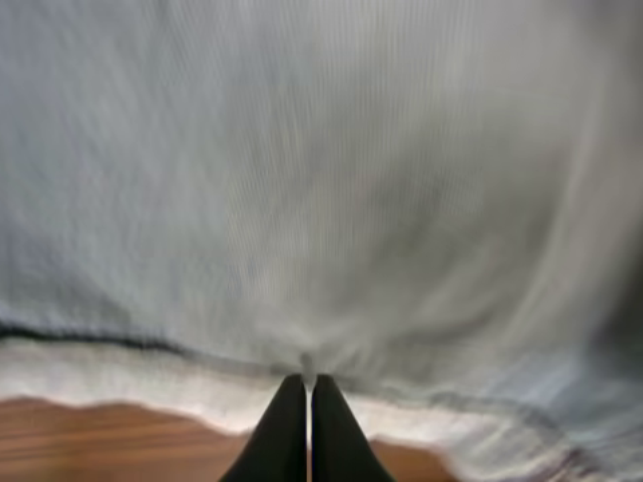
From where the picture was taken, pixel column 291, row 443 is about 65 mm away.
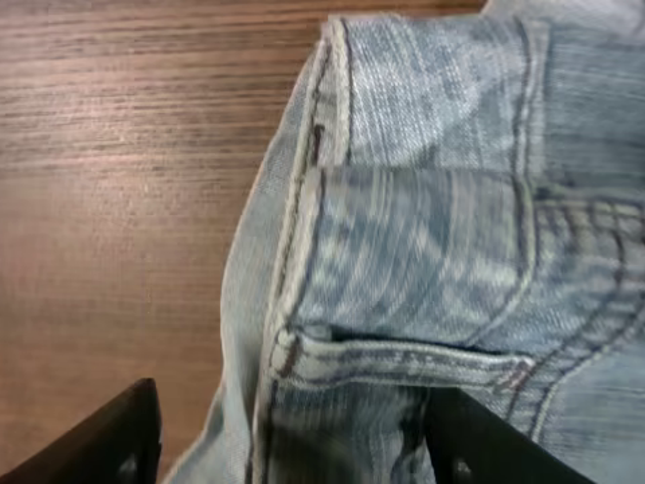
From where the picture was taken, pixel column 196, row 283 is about 140 mm away.
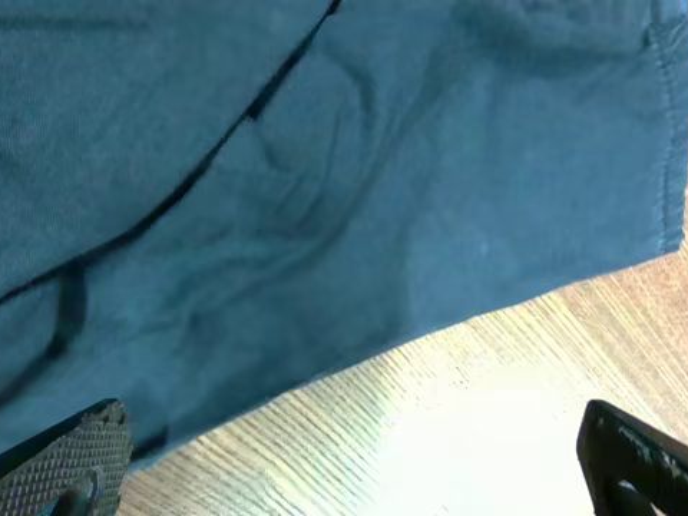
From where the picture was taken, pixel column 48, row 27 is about 86 mm away.
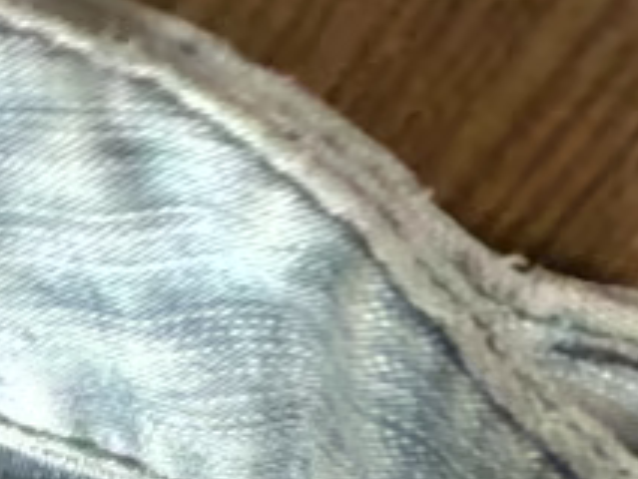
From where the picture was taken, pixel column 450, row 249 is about 77 mm away.
